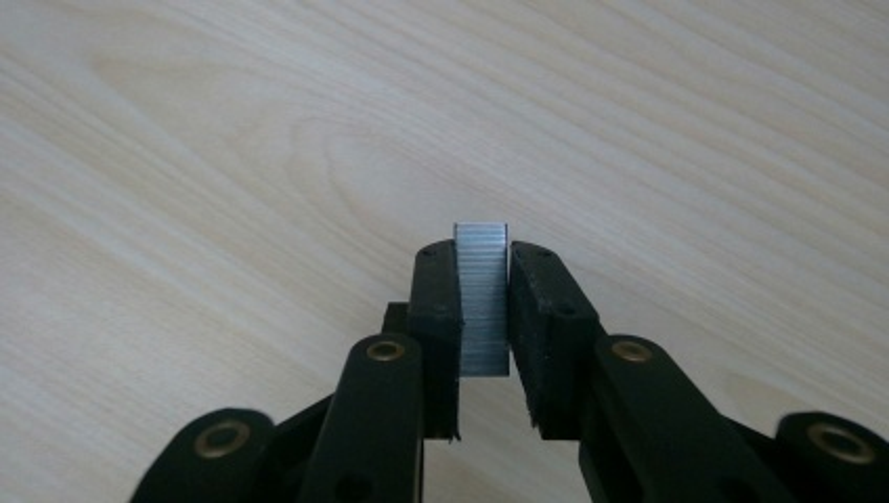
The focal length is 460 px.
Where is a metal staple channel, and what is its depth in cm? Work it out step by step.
Position in the image: (479, 235)
Edge pixels: (481, 222), (483, 373)
Size in pixels = sqrt((483 - 481)^2 + (373 - 222)^2) = 151 px
Actual size ≈ 3.4 cm
Depth = focal length * actual size / size in pixels = 460 * 3.4 / 151 = 10.4 cm
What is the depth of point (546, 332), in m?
0.073
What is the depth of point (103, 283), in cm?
14.7
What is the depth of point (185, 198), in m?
0.153
